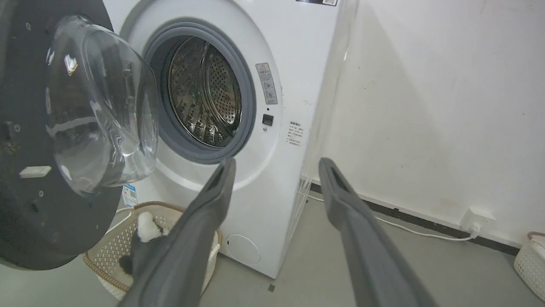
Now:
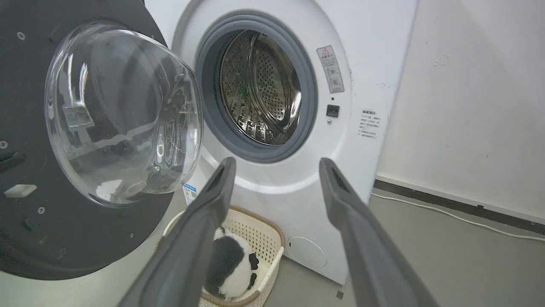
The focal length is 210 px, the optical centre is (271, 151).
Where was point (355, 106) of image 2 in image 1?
[284, 117]
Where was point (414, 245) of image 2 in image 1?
[340, 242]
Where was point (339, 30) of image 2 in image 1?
[273, 51]
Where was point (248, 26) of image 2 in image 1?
[196, 34]
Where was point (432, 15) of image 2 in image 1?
[364, 46]
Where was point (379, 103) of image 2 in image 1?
[303, 117]
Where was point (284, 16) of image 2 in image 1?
[229, 31]
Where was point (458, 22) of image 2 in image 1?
[384, 55]
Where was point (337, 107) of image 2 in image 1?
[271, 117]
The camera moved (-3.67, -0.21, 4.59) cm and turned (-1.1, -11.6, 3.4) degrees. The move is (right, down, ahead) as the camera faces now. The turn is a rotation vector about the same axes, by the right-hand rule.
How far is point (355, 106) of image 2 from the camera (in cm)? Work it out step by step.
In image 1: (284, 117)
Lens distortion: small
With the camera's turn undone = (284, 117) rotated by (1.1, 11.6, -3.4) degrees = (326, 110)
Parallax in x = 326 - 355 = -29 px
Pixels from centre = 326 - 271 = 55 px
Depth = (focal length × move right - pixels from centre × move ahead) / parallax = (210 × (-3.67) - 55 × 4.59) / (-29) = (-770.7 - 252.45) / (-29) = -1023.15 / (-29) = 35.3 cm
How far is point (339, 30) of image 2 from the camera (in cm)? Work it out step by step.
In image 1: (273, 51)
Lens distortion: small
With the camera's turn undone = (273, 51) rotated by (1.1, 11.6, -3.4) degrees = (310, 43)
Parallax in x = 310 - 339 = -29 px
Pixels from centre = 310 - 271 = 39 px
Depth = (focal length × move right - pixels from centre × move ahead) / parallax = (210 × (-3.67) - 39 × 4.59) / (-29) = (-770.7 - 179.01) / (-29) = -949.71 / (-29) = 32.7 cm
